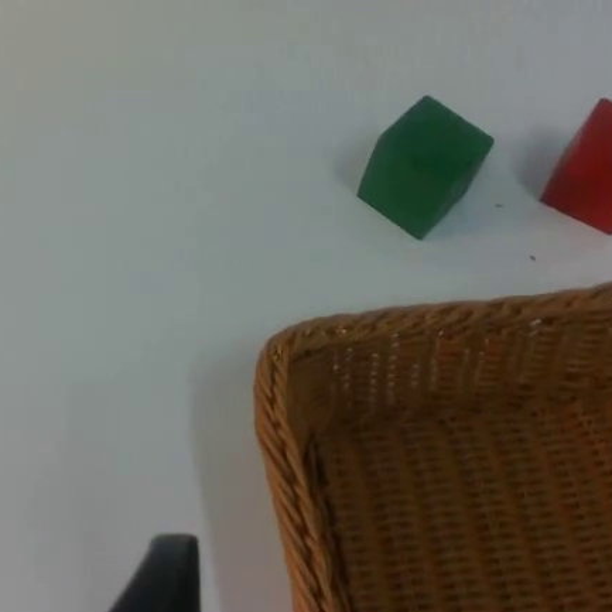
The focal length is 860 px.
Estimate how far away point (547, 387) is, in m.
0.45
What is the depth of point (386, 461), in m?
0.43
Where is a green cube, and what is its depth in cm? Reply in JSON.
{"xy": [424, 163], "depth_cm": 47.5}
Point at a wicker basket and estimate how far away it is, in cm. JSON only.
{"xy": [468, 455], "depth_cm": 43.2}
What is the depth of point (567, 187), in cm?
51.7
